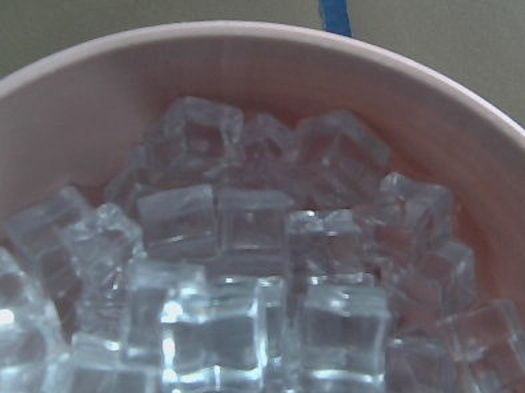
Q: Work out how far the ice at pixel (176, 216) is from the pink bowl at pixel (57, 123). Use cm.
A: 4 cm
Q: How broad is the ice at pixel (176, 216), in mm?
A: About 22 mm, judging by the image.
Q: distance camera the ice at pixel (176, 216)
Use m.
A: Its depth is about 0.18 m.
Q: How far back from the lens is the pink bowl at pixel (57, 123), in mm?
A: I'd estimate 164 mm.
